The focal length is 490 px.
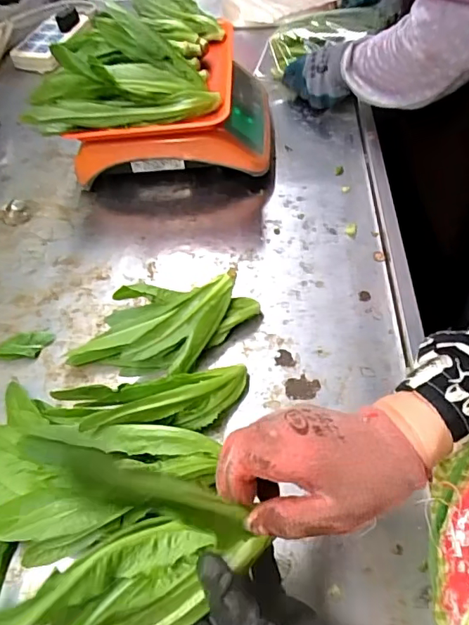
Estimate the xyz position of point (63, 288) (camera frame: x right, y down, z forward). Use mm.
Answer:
(-222, -31, 644)

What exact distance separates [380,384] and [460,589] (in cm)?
26.0

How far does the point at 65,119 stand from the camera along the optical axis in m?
0.61

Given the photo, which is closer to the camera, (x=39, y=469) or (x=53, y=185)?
(x=39, y=469)

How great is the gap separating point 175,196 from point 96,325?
25.2 cm

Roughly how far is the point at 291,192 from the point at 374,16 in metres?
0.38

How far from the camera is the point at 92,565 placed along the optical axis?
32.5cm

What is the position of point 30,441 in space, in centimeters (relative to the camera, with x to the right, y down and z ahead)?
(-19.9, 12.6, 48.7)

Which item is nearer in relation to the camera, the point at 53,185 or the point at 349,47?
the point at 349,47

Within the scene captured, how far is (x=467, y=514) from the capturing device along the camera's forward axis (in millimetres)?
297

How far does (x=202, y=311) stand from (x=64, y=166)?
1.351ft

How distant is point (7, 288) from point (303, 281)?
0.39m

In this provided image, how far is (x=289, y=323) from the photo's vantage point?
580mm

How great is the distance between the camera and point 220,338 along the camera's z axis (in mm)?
566

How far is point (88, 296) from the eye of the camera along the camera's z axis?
0.63 metres

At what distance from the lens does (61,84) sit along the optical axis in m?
0.62

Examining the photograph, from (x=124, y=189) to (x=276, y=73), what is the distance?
360mm

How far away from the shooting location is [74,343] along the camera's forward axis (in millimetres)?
590

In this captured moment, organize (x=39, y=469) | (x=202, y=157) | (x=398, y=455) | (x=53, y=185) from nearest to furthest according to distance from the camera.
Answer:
1. (x=398, y=455)
2. (x=39, y=469)
3. (x=202, y=157)
4. (x=53, y=185)

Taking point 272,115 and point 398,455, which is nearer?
point 398,455

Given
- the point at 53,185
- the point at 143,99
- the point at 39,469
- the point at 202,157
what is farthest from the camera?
the point at 53,185

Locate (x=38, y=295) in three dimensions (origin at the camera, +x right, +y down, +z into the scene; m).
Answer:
(-0.252, -0.022, 0.638)

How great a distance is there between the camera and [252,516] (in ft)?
1.04
